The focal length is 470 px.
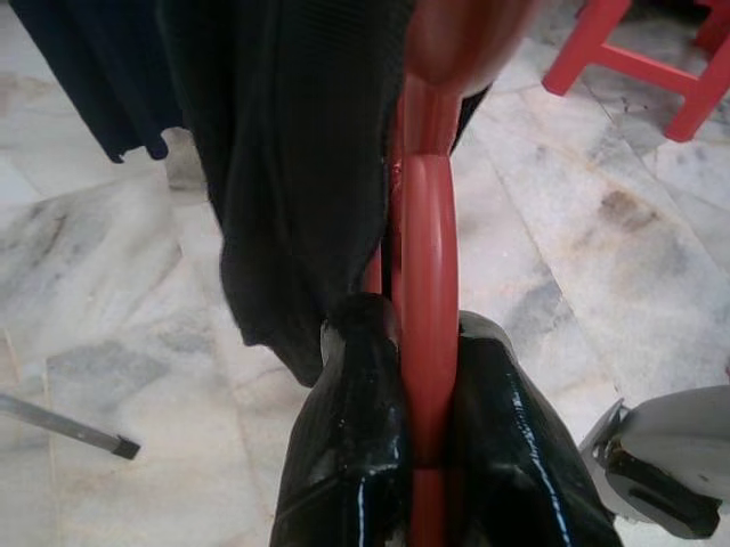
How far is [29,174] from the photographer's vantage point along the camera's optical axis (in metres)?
0.907

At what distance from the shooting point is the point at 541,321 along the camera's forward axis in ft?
2.749

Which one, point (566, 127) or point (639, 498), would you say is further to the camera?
point (566, 127)

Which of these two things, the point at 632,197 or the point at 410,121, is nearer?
the point at 410,121

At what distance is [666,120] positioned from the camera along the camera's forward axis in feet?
3.475

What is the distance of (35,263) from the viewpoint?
2.731 ft

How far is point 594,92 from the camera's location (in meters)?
1.074

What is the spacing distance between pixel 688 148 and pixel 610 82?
23.3 centimetres

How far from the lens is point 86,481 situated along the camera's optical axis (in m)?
0.682

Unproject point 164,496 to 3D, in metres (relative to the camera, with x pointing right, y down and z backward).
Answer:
(-0.298, 0.324, -0.680)

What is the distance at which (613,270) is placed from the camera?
34.99 inches

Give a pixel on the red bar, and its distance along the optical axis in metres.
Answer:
(428, 343), 0.066 metres

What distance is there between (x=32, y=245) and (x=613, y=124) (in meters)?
1.224

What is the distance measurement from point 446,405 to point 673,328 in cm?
96.2

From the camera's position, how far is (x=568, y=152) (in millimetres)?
999

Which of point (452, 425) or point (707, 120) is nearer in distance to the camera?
point (452, 425)

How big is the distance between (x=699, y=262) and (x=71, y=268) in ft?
3.923

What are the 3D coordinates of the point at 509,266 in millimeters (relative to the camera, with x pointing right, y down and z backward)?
(270, -19, -879)
